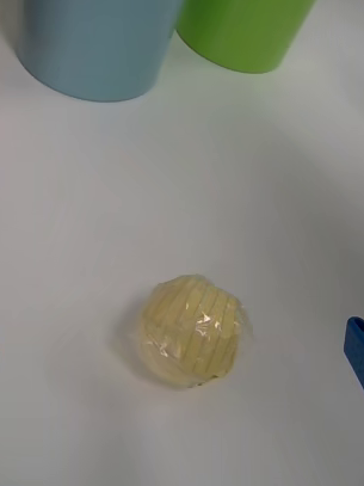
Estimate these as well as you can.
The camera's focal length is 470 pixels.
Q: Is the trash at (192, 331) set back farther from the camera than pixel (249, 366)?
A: Nope
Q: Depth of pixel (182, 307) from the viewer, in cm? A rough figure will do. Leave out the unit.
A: 29
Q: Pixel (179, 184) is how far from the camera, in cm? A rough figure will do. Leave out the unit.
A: 43
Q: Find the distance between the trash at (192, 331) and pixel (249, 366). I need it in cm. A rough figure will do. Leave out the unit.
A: 8
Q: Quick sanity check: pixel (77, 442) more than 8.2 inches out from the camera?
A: Yep
